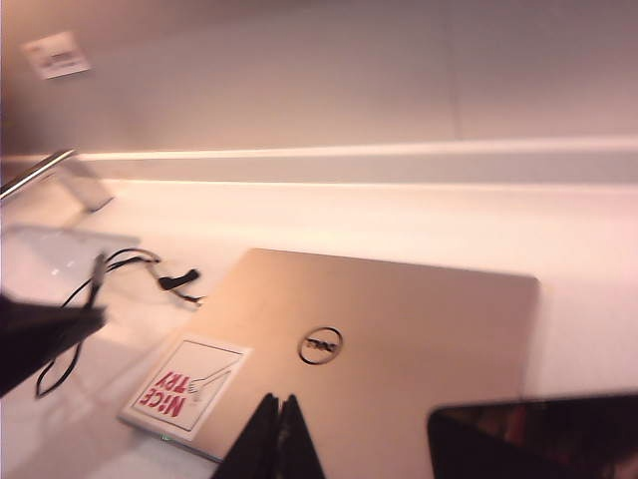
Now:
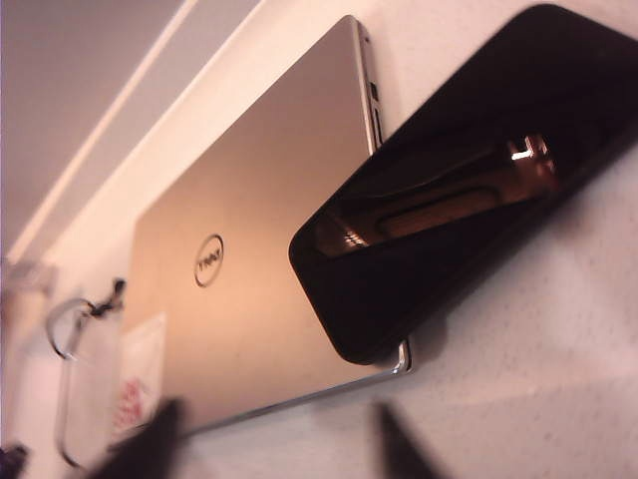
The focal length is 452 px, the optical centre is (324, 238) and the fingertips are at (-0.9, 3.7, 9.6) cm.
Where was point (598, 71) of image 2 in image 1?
out of view
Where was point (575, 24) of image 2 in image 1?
out of view
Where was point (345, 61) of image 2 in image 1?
[520, 309]
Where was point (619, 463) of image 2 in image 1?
out of view
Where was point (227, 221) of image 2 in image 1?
[356, 331]
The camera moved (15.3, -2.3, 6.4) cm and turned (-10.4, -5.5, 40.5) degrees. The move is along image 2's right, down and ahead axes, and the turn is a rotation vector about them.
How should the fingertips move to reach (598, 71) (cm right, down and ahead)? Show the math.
Match in image 1: out of view, so can't triangulate
Depth by eye ≈ 17.1 cm
Right of the camera = (x - centre x) · depth / focal length = (598 - 324) · 17.1 / 452 = 10.4 cm
Down from the camera = (y - centre y) · depth / focal length = (71 - 238) · 17.1 / 452 = -6.3 cm
Offset = (right, down, depth) - fingertips = (10.4, -6.3, 17.1) - (-0.9, 3.7, 9.6) = (11.3, -10.0, 7.5) cm
Between the fingers? no
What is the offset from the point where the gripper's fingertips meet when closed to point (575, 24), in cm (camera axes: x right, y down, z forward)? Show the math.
Match in image 1: out of view, so can't triangulate
Depth by eye ≈ 18.3 cm
Right of the camera = (x - centre x) · depth / focal length = (575 - 324) · 18.3 / 452 = 10.2 cm
Down from the camera = (y - centre y) · depth / focal length = (24 - 238) · 18.3 / 452 = -8.7 cm
Offset = (right, down, depth) - fingertips = (10.2, -8.7, 18.3) - (-0.9, 3.7, 9.6) = (11.1, -12.4, 8.7) cm
Between the fingers? no
